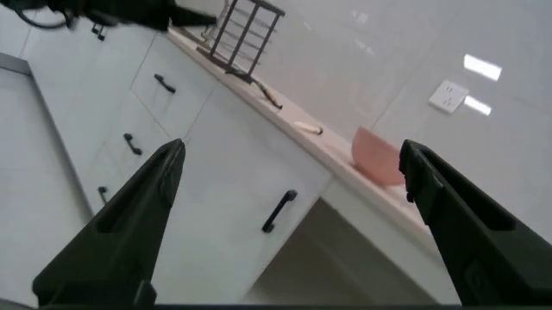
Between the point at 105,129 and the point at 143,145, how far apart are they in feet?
0.93

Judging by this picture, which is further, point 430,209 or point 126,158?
point 126,158

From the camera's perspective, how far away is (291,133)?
21.10 inches

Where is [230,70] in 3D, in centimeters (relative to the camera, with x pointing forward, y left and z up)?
(68.0, 10.0, 20.8)

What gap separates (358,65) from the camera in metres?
1.05

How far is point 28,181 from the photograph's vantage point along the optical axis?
42.33 inches

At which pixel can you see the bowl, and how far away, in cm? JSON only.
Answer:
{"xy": [378, 158], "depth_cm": 48.5}

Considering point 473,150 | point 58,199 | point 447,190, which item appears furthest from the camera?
point 58,199

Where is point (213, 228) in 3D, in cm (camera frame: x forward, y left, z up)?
(63.8, 13.3, -16.4)

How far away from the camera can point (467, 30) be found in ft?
2.82

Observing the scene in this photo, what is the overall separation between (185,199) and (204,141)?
0.15 meters

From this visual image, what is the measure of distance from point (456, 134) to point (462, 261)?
0.94 m

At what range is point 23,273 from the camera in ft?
2.63

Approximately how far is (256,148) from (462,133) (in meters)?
0.67

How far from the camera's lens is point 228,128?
0.65 meters

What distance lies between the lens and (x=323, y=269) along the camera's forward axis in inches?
33.72

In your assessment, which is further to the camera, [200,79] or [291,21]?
[291,21]

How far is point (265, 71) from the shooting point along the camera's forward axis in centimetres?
131.9
